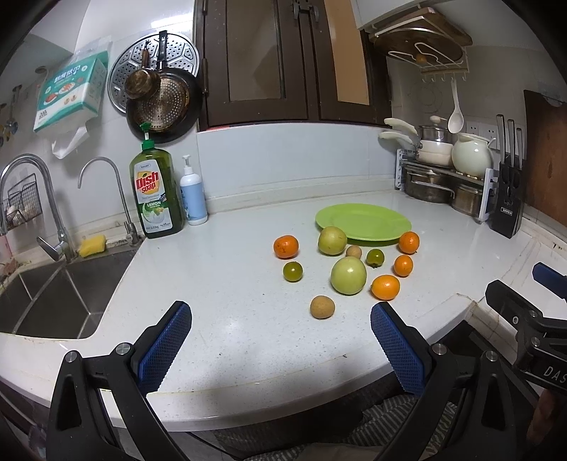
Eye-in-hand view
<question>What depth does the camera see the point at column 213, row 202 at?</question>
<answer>It's about 61.7 centimetres away.</answer>
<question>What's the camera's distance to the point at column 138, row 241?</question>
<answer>Close to 50.2 centimetres.</answer>
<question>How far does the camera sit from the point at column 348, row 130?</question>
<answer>Maybe 65.4 centimetres.</answer>
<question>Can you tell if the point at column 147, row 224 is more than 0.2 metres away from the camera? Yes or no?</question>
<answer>Yes</answer>
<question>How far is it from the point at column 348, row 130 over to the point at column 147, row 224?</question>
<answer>I'd say 68.1 centimetres.</answer>
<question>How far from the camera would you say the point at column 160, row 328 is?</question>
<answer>8.0 centimetres, roughly.</answer>
